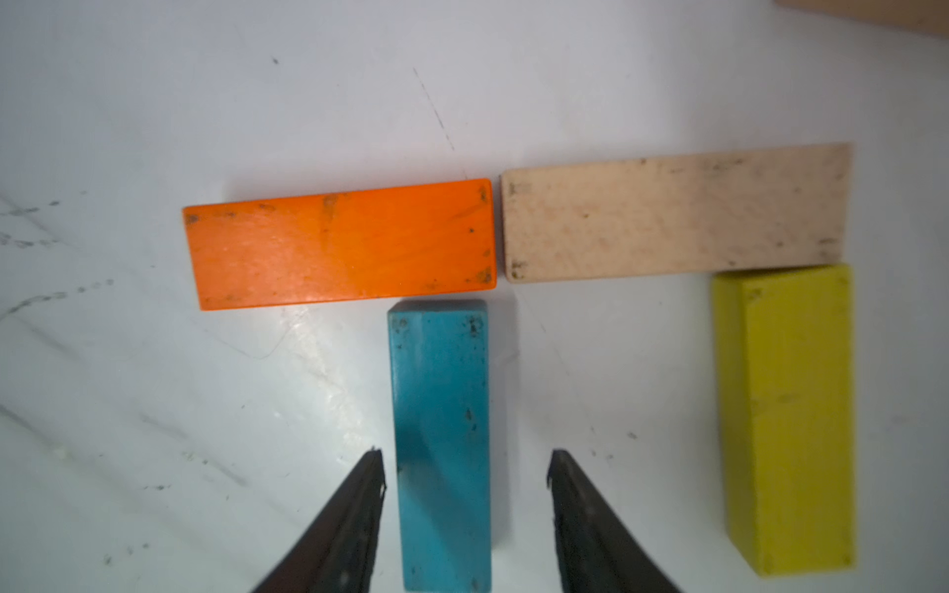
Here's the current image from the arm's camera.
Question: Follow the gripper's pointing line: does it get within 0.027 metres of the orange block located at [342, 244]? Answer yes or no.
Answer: No.

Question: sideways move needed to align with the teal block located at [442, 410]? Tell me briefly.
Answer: My estimate is 0.007 metres to the left.

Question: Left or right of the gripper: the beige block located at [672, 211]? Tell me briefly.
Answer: Should be right.

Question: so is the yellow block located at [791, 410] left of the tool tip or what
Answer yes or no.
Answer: No.

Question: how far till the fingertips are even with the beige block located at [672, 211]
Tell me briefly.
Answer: The beige block located at [672, 211] is 0.021 metres ahead.

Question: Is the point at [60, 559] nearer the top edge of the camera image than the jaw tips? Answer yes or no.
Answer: No.

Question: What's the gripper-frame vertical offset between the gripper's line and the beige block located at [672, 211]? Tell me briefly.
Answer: You need 0.066 metres up.

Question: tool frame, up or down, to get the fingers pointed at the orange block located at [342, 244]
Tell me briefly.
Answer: It's up in the gripper's frame.

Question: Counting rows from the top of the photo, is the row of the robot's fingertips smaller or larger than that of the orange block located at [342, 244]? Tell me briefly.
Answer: The row number is larger for the robot's fingertips.

